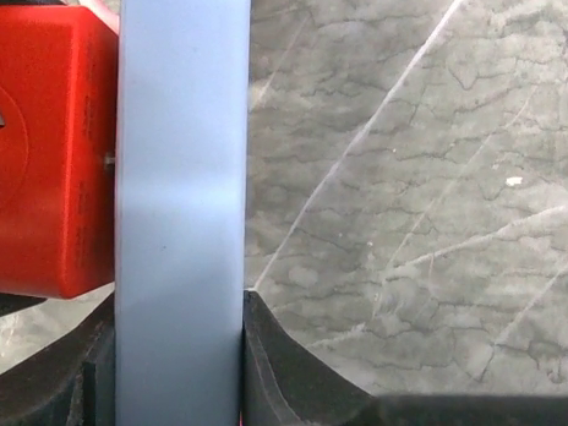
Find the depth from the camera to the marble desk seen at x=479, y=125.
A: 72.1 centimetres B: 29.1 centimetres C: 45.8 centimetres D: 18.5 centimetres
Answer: D
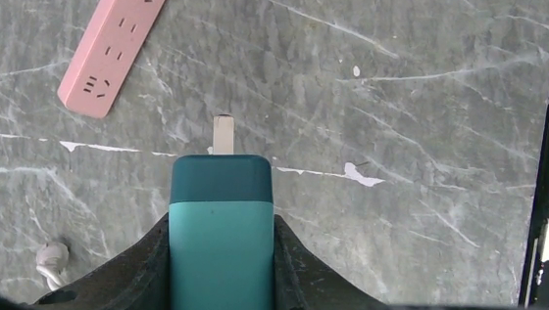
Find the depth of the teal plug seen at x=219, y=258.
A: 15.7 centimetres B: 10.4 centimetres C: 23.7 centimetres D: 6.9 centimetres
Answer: B
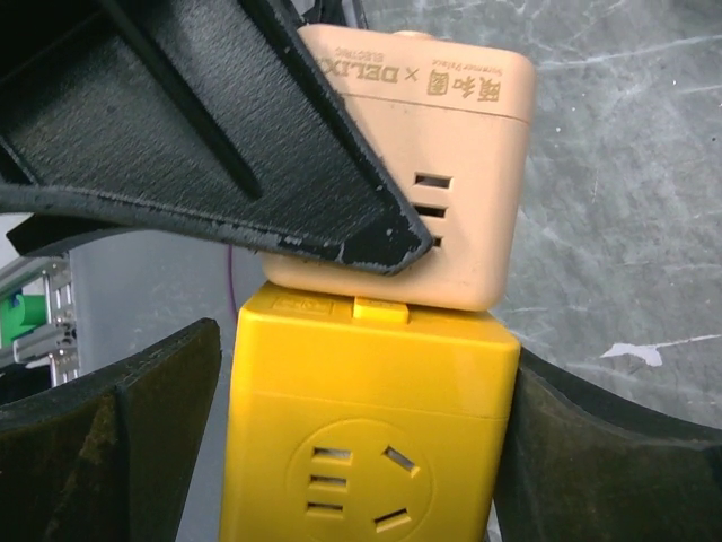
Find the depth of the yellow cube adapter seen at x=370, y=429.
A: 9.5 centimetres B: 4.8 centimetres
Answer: A
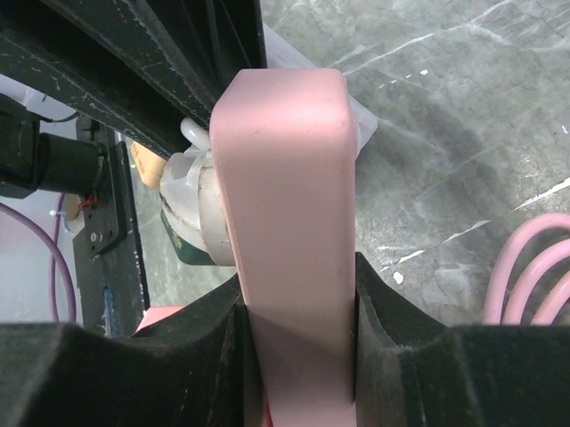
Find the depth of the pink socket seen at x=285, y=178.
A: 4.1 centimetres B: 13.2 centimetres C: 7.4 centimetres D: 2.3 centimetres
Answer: C
